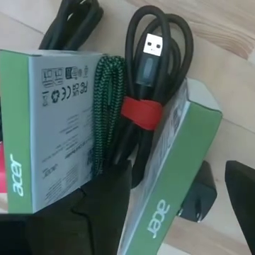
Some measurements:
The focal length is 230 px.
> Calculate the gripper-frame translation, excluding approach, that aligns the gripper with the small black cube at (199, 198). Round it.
You'd go 2 cm right and 4 cm down.
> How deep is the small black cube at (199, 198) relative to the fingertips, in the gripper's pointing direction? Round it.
3 cm ahead.
